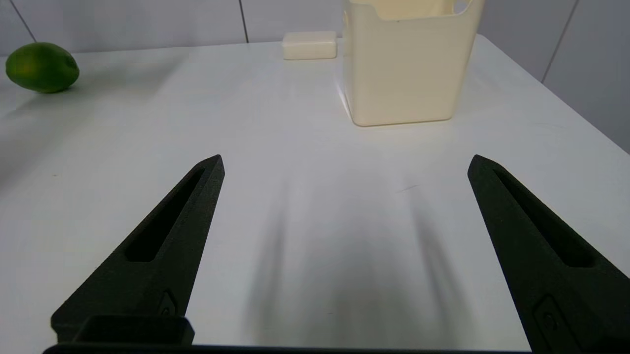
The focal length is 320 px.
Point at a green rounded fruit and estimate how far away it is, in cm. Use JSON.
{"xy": [42, 66], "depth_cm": 41.9}
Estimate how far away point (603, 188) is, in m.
0.279
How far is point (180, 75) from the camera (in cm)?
50.3
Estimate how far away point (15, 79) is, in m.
0.420
